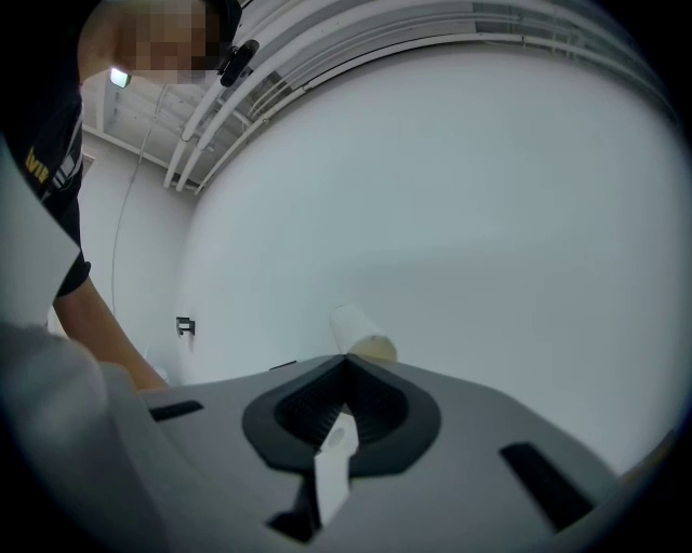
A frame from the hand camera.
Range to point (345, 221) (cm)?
around 39 cm

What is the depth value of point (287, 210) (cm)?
around 51 cm

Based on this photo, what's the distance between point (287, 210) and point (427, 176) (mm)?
around 430 mm

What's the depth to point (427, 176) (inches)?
around 12 in

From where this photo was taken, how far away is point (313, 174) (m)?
around 0.49 m

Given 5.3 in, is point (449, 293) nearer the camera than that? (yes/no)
no

